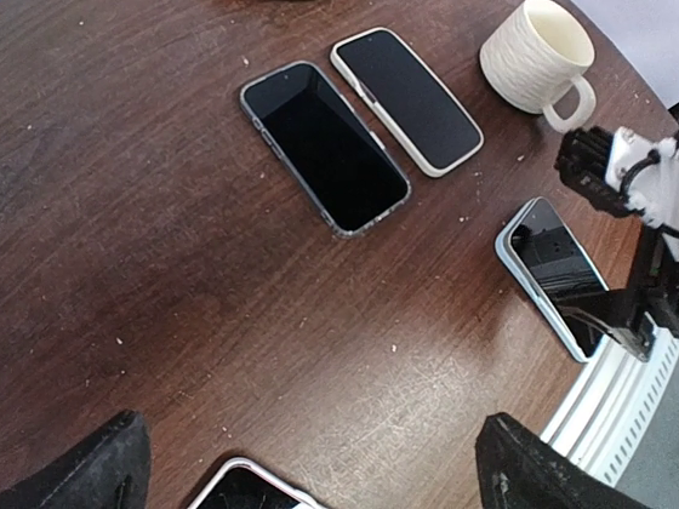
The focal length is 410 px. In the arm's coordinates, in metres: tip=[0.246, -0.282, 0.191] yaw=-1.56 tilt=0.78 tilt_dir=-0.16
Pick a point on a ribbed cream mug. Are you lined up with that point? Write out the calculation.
Ribbed cream mug: at (536, 55)
Where the gripper would land, going straight down: (269, 395)
Gap right in the image ≈ 0.221 m
Gap up in the image ≈ 0.276 m
Image right, in the arm's axes = (cos(yaw), sin(yaw)) = (cos(-1.56), sin(-1.56)) = (0.011, -1.000)
Image up, in the arm's axes = (-sin(yaw), cos(yaw)) = (1.000, 0.011)
Move = gap right · image right + gap up · image up = 0.221 · (0.011, -1.000) + 0.276 · (1.000, 0.011) = (0.278, -0.218) m
Goal = tip + move = (0.246, -0.282) + (0.278, -0.218) = (0.524, -0.500) m
Length of the move = √(0.278² + (-0.218)²) = 0.353 m
Lined up (within 0.02 m)? 0.353 ≥ 0.02, so no
